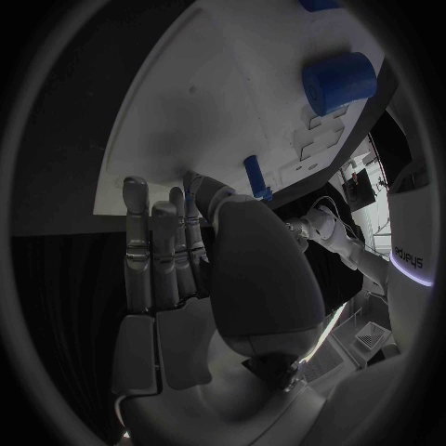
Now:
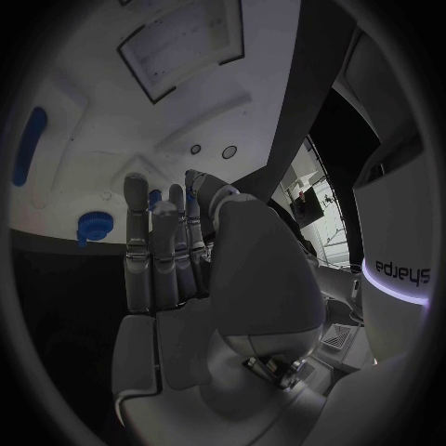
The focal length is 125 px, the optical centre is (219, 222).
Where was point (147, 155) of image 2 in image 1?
[276, 171]
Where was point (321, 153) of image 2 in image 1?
[374, 136]
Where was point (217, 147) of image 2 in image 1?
[308, 165]
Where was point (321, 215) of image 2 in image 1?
[373, 200]
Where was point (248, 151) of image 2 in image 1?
[321, 163]
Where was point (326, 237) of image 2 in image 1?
[377, 225]
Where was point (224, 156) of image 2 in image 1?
[309, 168]
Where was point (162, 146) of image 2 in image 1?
[284, 167]
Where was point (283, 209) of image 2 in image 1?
[336, 190]
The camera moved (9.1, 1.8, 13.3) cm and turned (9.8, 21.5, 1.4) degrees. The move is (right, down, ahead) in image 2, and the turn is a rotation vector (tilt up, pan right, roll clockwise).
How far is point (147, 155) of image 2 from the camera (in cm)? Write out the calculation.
In image 1: (276, 171)
Lens distortion: too large to triangulate
Estimated depth: about 10.9 cm
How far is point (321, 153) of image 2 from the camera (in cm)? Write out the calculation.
In image 1: (374, 136)
Lens distortion: too large to triangulate
Estimated depth: about 86.0 cm
